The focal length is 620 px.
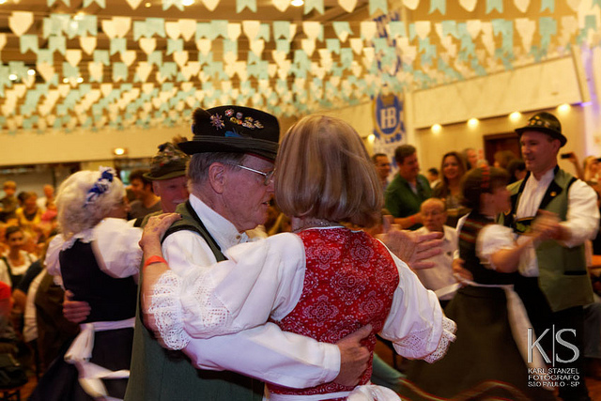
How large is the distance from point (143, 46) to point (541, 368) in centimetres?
586

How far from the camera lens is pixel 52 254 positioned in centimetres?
259

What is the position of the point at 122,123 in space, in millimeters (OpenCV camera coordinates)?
(-4434, -1919, 15477)

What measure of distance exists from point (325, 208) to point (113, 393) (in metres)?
1.34

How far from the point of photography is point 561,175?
332 centimetres

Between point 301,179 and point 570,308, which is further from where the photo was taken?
point 570,308

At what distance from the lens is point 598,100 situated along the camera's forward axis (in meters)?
9.64

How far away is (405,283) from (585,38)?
8641 mm

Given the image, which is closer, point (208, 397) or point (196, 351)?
point (196, 351)

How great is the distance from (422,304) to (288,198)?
445 mm

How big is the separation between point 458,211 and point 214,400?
7.43ft

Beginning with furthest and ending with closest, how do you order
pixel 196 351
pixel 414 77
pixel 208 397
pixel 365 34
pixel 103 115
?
pixel 103 115, pixel 414 77, pixel 365 34, pixel 208 397, pixel 196 351

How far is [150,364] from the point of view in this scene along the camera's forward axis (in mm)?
1495

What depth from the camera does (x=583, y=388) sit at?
10.5ft

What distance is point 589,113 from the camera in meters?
9.87

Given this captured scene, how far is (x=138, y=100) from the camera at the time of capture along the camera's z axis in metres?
13.0

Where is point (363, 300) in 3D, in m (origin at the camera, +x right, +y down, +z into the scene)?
(0.14, 0.21, 1.32)

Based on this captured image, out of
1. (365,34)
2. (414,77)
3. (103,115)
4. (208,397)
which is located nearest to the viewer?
(208,397)

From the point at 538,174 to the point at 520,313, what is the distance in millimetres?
937

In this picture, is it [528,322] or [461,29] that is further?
[461,29]

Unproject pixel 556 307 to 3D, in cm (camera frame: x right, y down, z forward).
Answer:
(129, 54, 312)

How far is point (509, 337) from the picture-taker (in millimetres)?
2668

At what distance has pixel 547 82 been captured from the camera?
10352 millimetres
